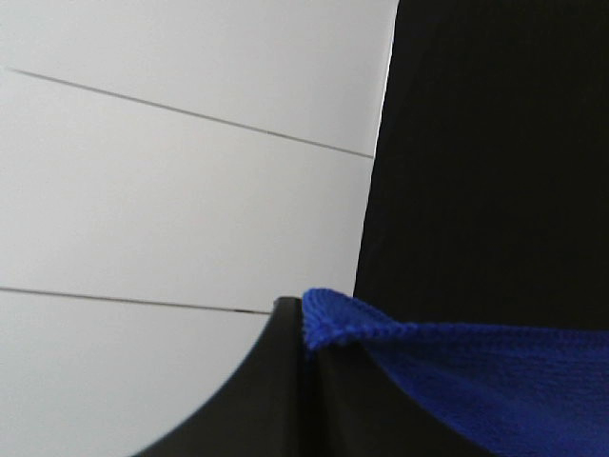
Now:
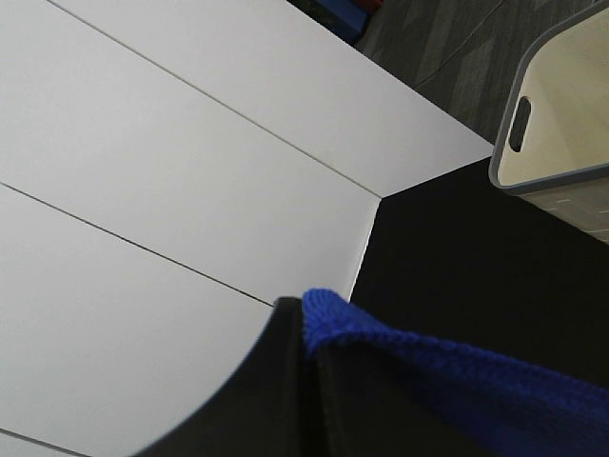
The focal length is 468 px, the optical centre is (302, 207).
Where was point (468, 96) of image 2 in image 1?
out of view
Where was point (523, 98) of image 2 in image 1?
out of view
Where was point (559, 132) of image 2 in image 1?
out of view
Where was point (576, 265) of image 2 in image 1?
out of view
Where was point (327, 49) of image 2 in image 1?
out of view
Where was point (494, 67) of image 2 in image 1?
out of view
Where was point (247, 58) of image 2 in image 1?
out of view
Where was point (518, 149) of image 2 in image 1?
out of view
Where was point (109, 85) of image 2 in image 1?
out of view
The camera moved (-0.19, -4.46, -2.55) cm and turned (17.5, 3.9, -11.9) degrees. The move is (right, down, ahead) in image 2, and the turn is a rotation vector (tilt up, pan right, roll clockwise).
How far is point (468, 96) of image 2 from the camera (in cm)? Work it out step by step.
Match in image 1: out of view, so can't triangulate
Estimated depth ≈ 265.4 cm
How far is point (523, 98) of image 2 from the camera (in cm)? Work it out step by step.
Match in image 1: out of view, so can't triangulate
Estimated depth ≈ 66.6 cm
